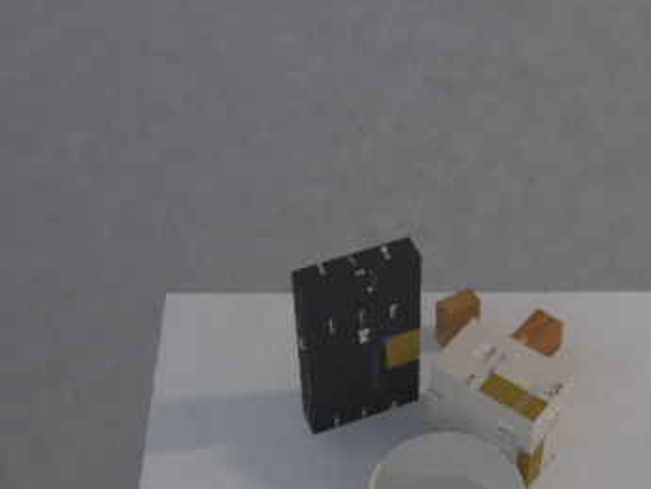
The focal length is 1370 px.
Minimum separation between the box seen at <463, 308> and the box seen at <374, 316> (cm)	4.9 cm
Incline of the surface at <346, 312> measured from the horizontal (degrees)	90 deg
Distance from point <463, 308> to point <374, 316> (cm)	14.2 cm
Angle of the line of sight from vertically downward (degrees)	44 deg
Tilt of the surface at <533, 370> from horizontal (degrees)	0 deg
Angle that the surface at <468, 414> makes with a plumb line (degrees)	0 deg
